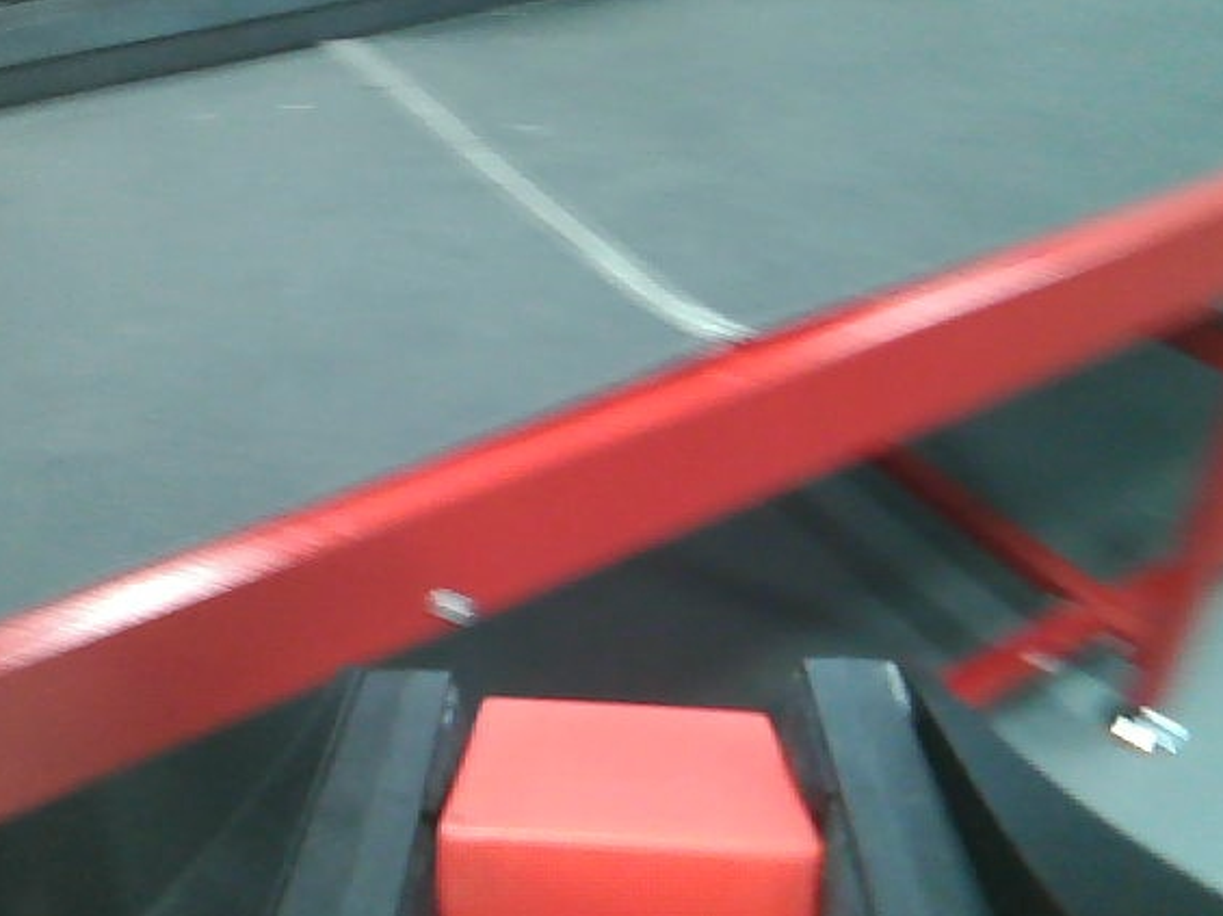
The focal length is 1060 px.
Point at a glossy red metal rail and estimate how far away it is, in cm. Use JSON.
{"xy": [572, 505], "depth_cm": 61.5}
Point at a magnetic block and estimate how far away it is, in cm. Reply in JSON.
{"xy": [633, 839], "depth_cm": 9.0}
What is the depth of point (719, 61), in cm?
114.4
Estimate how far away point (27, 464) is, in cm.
61.9
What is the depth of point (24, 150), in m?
1.05
